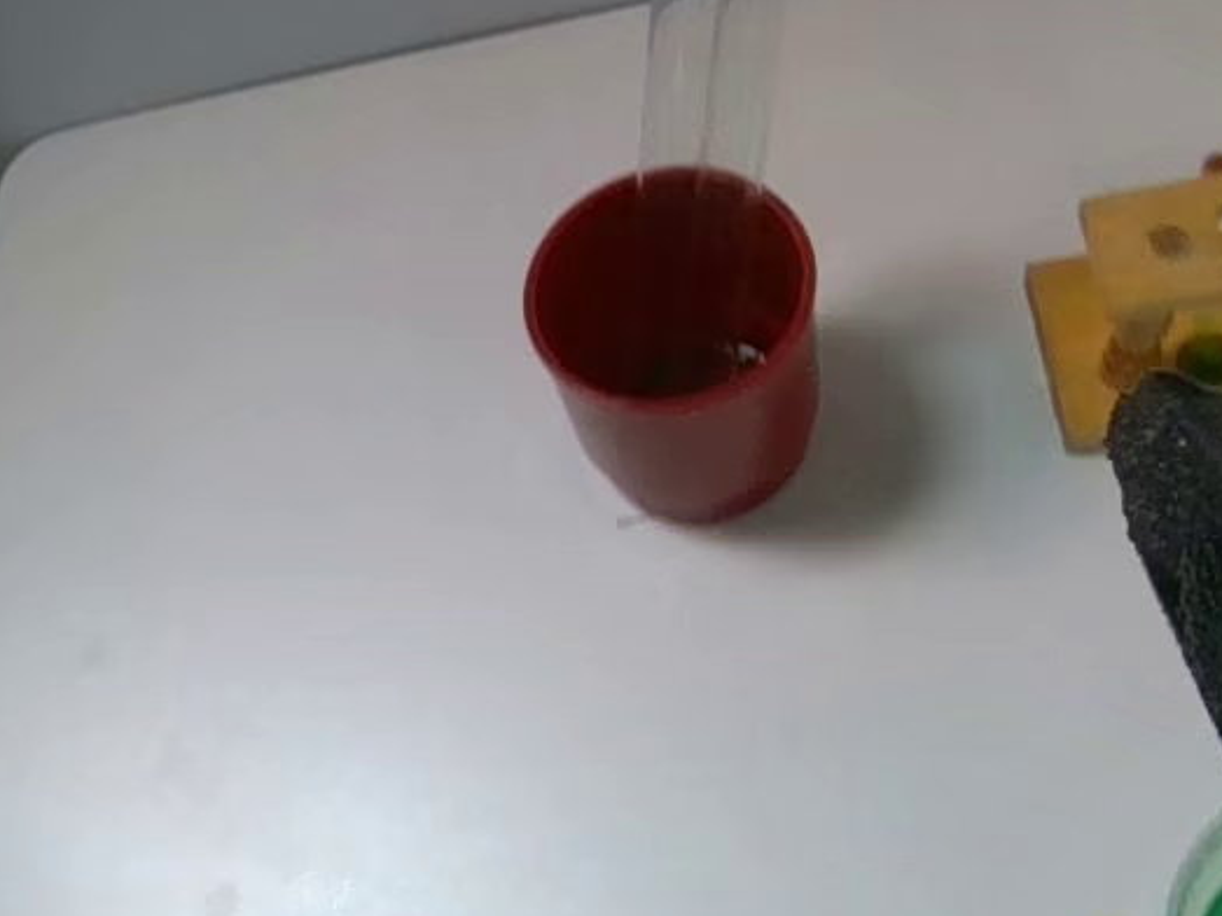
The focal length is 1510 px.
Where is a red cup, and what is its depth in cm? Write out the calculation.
Position in the image: (674, 265)
Edge pixels: (667, 169), (674, 519)
Apparent size = √((674 - 667)² + (519 - 169)²) = 350 px
Physical size ≈ 10.9 cm
Distance = focal length · physical size / apparent size = 1510 · 10.9 / 350 = 47.0 cm
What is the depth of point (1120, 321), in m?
0.396
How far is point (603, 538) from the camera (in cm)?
49.9
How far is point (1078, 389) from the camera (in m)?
0.465
